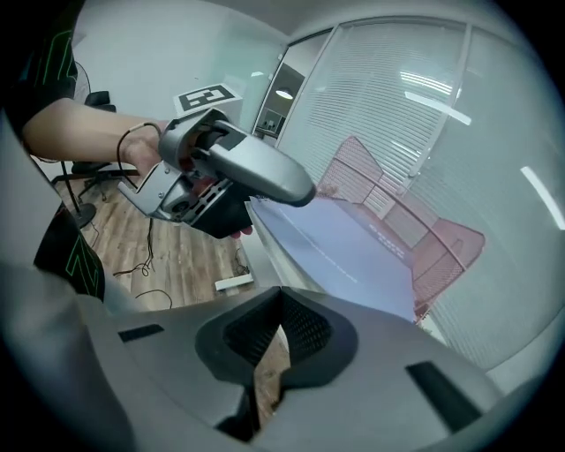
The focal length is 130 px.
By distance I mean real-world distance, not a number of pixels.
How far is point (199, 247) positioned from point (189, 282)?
0.32 metres

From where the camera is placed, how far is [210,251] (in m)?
1.05

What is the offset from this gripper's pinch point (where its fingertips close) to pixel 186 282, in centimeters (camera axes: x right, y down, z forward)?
(-69.6, 39.3, 69.3)

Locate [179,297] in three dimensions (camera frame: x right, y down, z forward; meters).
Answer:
(-0.716, 0.528, 0.712)

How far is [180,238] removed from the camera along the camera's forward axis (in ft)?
3.31

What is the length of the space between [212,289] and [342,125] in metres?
1.42

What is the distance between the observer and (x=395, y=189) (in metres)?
0.50

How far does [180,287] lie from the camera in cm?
76.1

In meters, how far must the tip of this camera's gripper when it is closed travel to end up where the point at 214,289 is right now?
1.00

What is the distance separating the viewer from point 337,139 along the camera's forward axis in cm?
73.0

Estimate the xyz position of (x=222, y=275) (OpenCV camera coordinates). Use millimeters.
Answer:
(-466, 420, 944)

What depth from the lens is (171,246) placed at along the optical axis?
927mm

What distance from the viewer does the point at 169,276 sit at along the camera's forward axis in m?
0.77

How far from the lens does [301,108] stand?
936mm

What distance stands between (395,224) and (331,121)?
2.483 feet

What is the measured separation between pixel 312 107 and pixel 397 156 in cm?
77.7

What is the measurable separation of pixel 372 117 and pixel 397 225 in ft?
1.94

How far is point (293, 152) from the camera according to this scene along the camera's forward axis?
3.462 feet

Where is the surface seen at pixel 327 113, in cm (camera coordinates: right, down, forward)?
(31.5, -76.1, 75.5)

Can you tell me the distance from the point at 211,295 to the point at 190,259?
1.138ft
